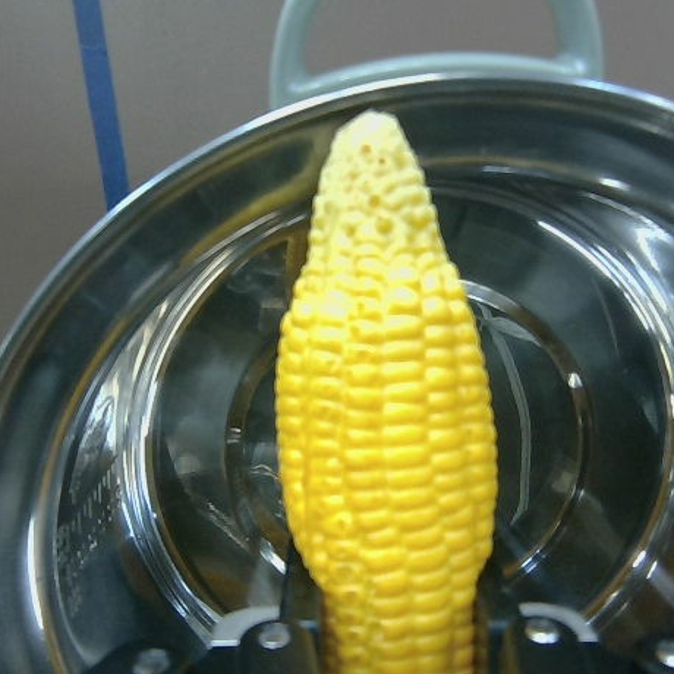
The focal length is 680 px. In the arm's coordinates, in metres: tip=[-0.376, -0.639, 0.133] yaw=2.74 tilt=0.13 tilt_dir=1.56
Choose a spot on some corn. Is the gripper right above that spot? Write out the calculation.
Corn: pixel (386, 434)
Spot straight below the gripper: (386, 576)
Error right in the picture ≈ -0.005 m
Error up in the picture ≈ 0.047 m
Picture right, in the arm's axes = (cos(yaw), sin(yaw)) = (cos(2.74), sin(2.74)) = (-0.920, 0.391)
Picture up, in the arm's axes = (-sin(yaw), cos(yaw)) = (-0.391, -0.920)
Move = error right × picture right + error up × picture up = -0.005 × (-0.920, 0.391) + 0.047 × (-0.391, -0.920) = (-0.014, -0.045) m
New position = tip + move = (-0.376, -0.639) + (-0.014, -0.045) = (-0.390, -0.684) m
Length of the move = √((-0.014)² + (-0.045)²) = 0.047 m
Lined up (within 0.02 m)? 0.047 ≥ 0.02, so no
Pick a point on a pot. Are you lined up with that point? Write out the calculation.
Pot: pixel (611, 287)
Spot straight below the gripper: (386, 576)
Error right in the picture ≈ 0.080 m
Error up in the picture ≈ 0.057 m
Picture right, in the arm's axes = (cos(yaw), sin(yaw)) = (cos(2.74), sin(2.74)) = (-0.920, 0.391)
Picture up, in the arm's axes = (-sin(yaw), cos(yaw)) = (-0.391, -0.920)
Move = error right × picture right + error up × picture up = 0.080 × (-0.920, 0.391) + 0.057 × (-0.391, -0.920) = (-0.096, -0.021) m
New position = tip + move = (-0.376, -0.639) + (-0.096, -0.021) = (-0.472, -0.660) m
Length of the move = √((-0.096)² + (-0.021)²) = 0.098 m
Lined up (within 0.02 m)? 0.098 ≥ 0.02, so no
